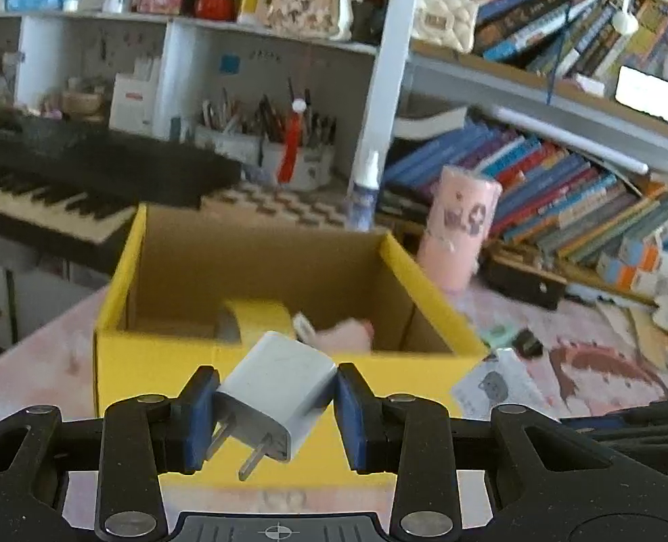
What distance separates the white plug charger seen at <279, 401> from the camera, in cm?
13.0
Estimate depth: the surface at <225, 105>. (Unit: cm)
98.6
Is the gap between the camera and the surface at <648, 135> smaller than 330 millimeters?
No.
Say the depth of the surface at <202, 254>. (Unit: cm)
44.9
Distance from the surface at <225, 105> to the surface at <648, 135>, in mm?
835
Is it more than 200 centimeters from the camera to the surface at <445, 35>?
No.
